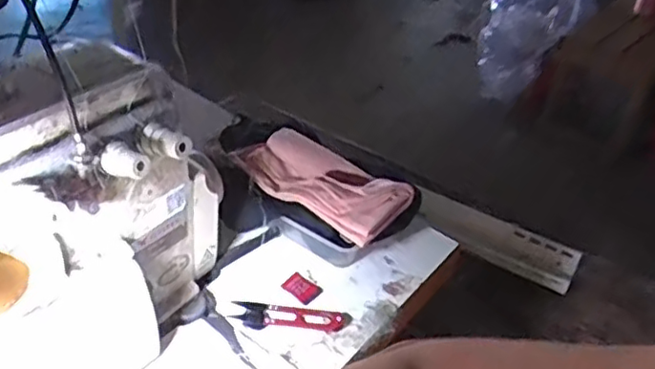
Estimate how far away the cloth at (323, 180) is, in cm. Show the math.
Opposite edges: (234, 151), (389, 225)
Real size ≈ 17.4 cm
Size in the image = sqrt((389 - 234)^2 + (225 - 151)^2) = 172 px
Focal length ≈ 650 px
Distance = focal length * real size / size in the image = 650 * 17.4 / 172 = 65.8 cm
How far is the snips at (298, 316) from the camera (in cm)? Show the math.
Opposite edges: (227, 316), (342, 329)
Real size ≈ 10.3 cm
Size in the image = sqrt((342 - 227)^2 + (329 - 316)^2) = 116 px
Distance = focal length * real size / size in the image = 650 * 10.3 / 116 = 57.7 cm
